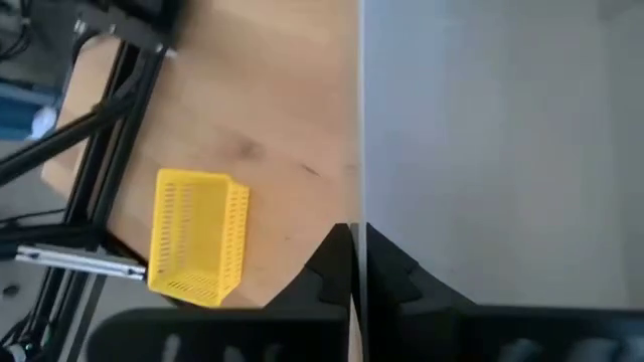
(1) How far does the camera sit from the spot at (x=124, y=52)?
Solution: 525 millimeters
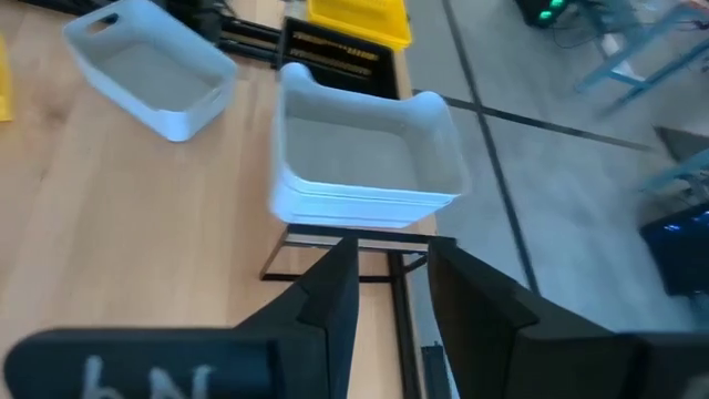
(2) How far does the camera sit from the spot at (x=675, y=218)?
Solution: 2169 millimeters
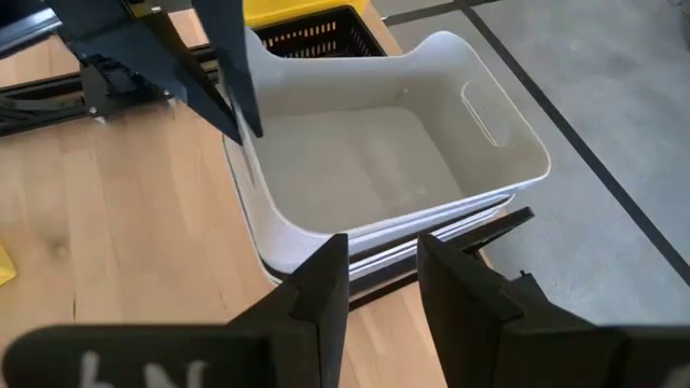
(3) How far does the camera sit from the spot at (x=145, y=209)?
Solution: 488 millimeters
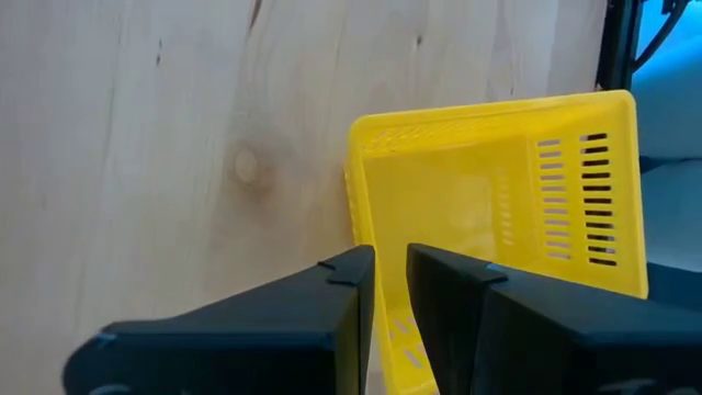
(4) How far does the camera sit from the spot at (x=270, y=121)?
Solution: 186 millimeters
